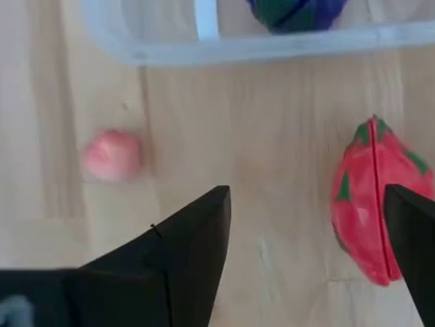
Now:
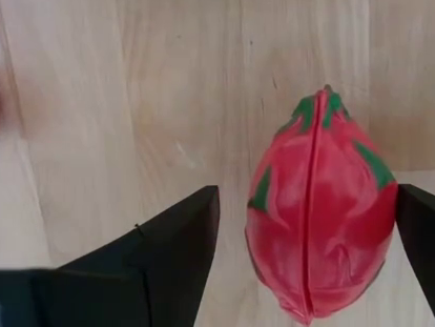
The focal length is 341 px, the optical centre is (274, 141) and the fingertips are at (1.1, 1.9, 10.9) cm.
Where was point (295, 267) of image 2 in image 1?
[375, 241]
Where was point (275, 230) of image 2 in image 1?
[357, 214]
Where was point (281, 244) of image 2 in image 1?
[361, 225]
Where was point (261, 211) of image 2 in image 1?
[345, 202]
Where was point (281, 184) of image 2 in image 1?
[356, 181]
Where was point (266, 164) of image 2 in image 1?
[343, 169]
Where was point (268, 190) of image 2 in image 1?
[349, 186]
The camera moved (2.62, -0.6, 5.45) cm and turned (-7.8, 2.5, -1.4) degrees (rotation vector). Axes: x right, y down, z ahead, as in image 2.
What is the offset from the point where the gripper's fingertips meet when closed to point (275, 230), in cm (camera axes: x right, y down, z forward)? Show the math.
In image 1: (357, 214)
Lens distortion: small
Corrected for the turn = (357, 214) rotated by (7.8, -2.5, 1.4) degrees = (339, 168)
Shift in x = 339 - 275 = 64 px
Pixels from centre = 339 - 274 = 65 px
Depth = (focal length · move right - pixels from centre · move ahead) / shift = (341 · 2.62 - 65 · 5.45) / 64 = (893.42 - 354.25) / 64 = 539.17 / 64 = 8.4 cm
Right of the camera = (x - centre x) · depth / focal length = (275 - 274) · 8.4 / 341 = 0.0 cm
Down from the camera = (y - centre y) · depth / focal length = (230 - 141) · 8.4 / 341 = 2.2 cm
Offset = (right, down, depth) - fingertips = (0.0, 2.2, 8.4) - (1.1, 1.9, 10.9) = (-1.1, 0.3, -2.5) cm
Between the fingers? yes
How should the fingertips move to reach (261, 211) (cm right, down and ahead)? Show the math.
In image 1: (345, 202)
Lens distortion: small
Corrected for the turn = (345, 202) rotated by (7.8, -2.5, 1.4) degrees = (328, 156)
Shift in x = 328 - 261 = 67 px
Pixels from centre = 328 - 274 = 54 px
Depth = (focal length · move right - pixels from centre · move ahead) / shift = (341 · 2.62 - 54 · 5.45) / 67 = (893.42 - 294.3) / 67 = 599.12 / 67 = 8.9 cm
Right of the camera = (x - centre x) · depth / focal length = (261 - 274) · 8.9 / 341 = -0.3 cm
Down from the camera = (y - centre y) · depth / focal length = (211 - 141) · 8.9 / 341 = 1.8 cm
Offset = (right, down, depth) - fingertips = (-0.3, 1.8, 8.9) - (1.1, 1.9, 10.9) = (-1.4, -0.1, -2.0) cm
Between the fingers? yes
